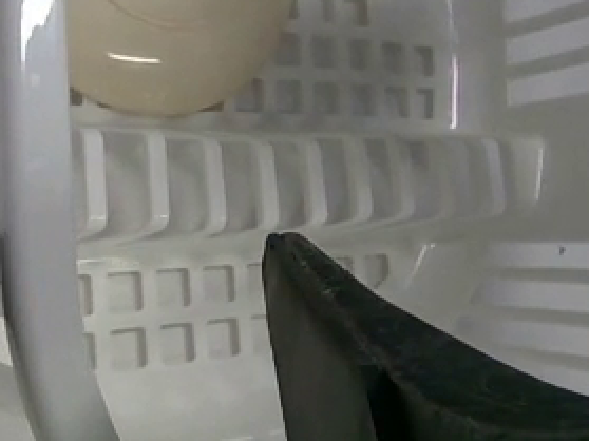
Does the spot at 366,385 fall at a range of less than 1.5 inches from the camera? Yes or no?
No.
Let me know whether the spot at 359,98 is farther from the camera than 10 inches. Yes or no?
Yes.
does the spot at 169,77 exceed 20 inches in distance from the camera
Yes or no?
No.
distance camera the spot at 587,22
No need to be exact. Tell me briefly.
It's about 17 inches away.
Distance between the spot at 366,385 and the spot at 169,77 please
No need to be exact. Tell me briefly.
Somewhere around 10 inches.
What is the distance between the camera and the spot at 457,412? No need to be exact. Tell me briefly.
3 inches, roughly.
